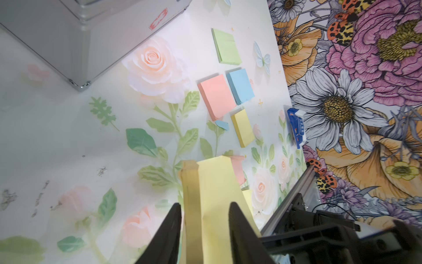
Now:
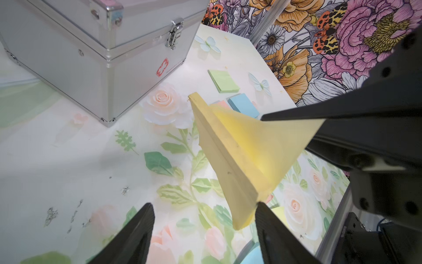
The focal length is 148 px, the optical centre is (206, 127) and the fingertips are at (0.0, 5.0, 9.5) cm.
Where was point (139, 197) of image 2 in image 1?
[118, 178]
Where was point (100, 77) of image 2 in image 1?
[70, 35]
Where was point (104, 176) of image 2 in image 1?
[75, 155]
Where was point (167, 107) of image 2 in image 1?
[158, 73]
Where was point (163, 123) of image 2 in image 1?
[151, 94]
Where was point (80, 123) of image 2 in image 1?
[39, 79]
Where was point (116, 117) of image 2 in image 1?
[91, 80]
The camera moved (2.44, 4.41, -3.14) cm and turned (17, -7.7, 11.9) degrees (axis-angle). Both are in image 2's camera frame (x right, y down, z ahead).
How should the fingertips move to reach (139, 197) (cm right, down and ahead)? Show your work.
Same point in image 1: (118, 178)
Lens distortion: small
With the camera's turn undone = (118, 178) rotated by (-17, 7.7, -11.9) degrees = (148, 247)
Disparity in y = 247 − 197 = 50 px
Pixels from centre = 247 − 127 = 120 px
Depth = (focal length × move down − pixels from centre × move ahead) ÷ disparity = (148 × 4.41 − 120 × (-3.14)) ÷ 50 = (652.68 − (-376.8)) ÷ 50 = 1029.48 ÷ 50 = 20.6 cm
Right of the camera ≈ -9.3 cm
Down from the camera ≈ 9.1 cm
Offset = (right, down, depth) − fingertips = (-9.3, 9.1, 20.6) − (0.0, 5.0, 9.5) = (-9.3, 4.1, 11.1) cm
Between the fingers? no
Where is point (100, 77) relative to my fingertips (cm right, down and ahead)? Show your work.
Same point in image 1: (70, 35)
Lens distortion: small
With the camera's turn undone = (70, 35) rotated by (-17, 7.7, -11.9) degrees = (104, 115)
Disparity in y = 115 − 77 = 38 px
Pixels from centre = 115 − 127 = -12 px
Depth = (focal length × move down − pixels from centre × move ahead) ÷ disparity = (148 × 4.41 − (-12) × (-3.14)) ÷ 38 = (652.68 − 37.68) ÷ 38 = 615 ÷ 38 = 16.2 cm
Right of the camera ≈ -11.6 cm
Down from the camera ≈ -5.2 cm
Offset = (right, down, depth) − fingertips = (-11.6, -5.2, 16.2) − (0.0, 5.0, 9.5) = (-11.6, -10.2, 6.7) cm
Between the fingers? no
